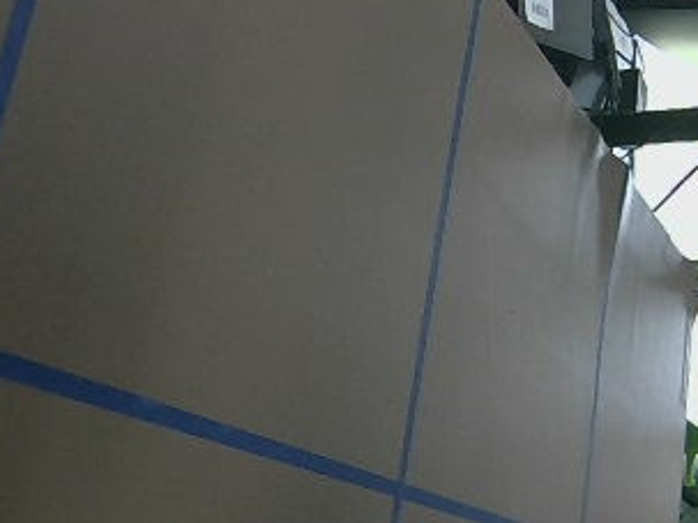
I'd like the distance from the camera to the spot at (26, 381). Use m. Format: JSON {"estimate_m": 0.43}
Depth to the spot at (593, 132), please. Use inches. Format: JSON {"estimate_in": 43}
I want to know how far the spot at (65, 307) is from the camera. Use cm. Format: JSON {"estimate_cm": 45}
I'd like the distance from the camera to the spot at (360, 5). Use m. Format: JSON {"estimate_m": 0.66}
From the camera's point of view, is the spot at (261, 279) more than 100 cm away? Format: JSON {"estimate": false}
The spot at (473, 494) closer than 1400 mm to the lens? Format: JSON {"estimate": true}
